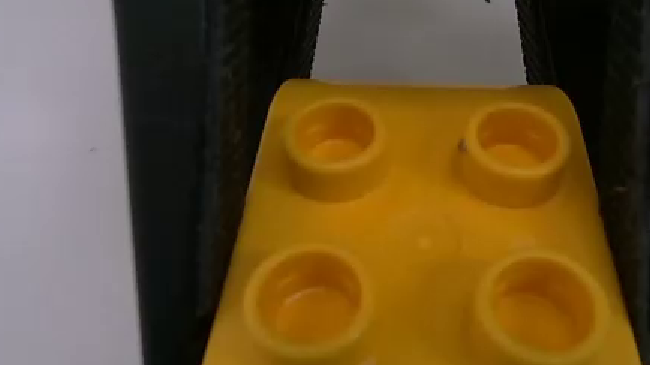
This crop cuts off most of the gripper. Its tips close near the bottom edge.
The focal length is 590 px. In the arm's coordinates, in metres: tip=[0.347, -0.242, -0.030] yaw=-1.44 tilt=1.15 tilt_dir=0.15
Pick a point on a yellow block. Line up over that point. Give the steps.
Yellow block: pixel (426, 231)
Going straight down, the gripper lands at: (403, 356)
Offset right in the picture ≈ 0.004 m
Offset up in the picture ≈ -0.006 m (measured parallel to the ground, though from here the point appears above the landing spot)
Picture right, in the arm's axes = (cos(yaw), sin(yaw)) = (cos(-1.44), sin(-1.44)) = (0.130, -0.991)
Picture up, in the arm's axes = (-sin(yaw), cos(yaw)) = (0.991, 0.130)
Move = offset right * picture right + offset up * picture up = 0.004 * (0.130, -0.991) + (-0.006) * (0.991, 0.130) = (-0.005, -0.005) m
Goal = tip + move = (0.347, -0.242) + (-0.005, -0.005) = (0.342, -0.247) m
Length of the move = sqrt((-0.005)^2 + (-0.005)^2) = 0.007 m
Lined up before the move (within 0.02 m)? 0.007 < 0.02, so yes
